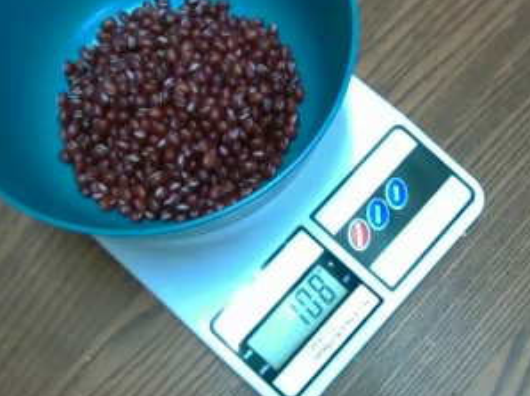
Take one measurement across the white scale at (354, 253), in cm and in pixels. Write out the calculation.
Real size ≈ 15.1 cm
Edges: (194, 333), (401, 115)
Apparent size = √((401 − 194)² + (333 − 115)²) = 301 px
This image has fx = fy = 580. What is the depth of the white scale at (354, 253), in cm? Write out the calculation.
Depth = focal length × real size / apparent size = 580 × 15.1 / 301 = 29.1 cm
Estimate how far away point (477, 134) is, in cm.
31.7
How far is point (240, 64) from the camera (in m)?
0.26
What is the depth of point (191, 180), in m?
0.26
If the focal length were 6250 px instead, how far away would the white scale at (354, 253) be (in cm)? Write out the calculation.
Depth = focal length × real size / apparent size = 6250 × 15.1 / 301 = 313.5 cm
